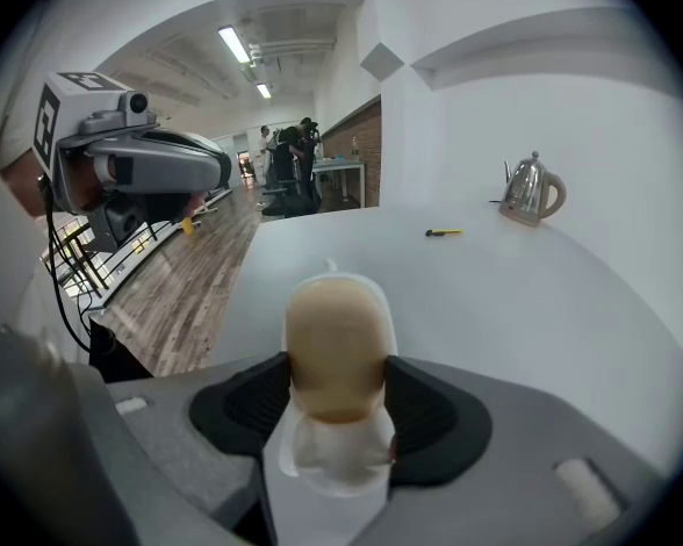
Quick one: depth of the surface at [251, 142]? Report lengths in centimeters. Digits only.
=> 361.0
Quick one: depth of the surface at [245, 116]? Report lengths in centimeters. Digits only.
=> 329.7
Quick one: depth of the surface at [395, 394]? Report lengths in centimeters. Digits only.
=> 8.2
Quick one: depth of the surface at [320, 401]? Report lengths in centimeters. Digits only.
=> 9.4
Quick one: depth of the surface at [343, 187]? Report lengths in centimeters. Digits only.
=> 314.7
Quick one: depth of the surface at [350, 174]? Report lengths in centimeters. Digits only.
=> 257.4
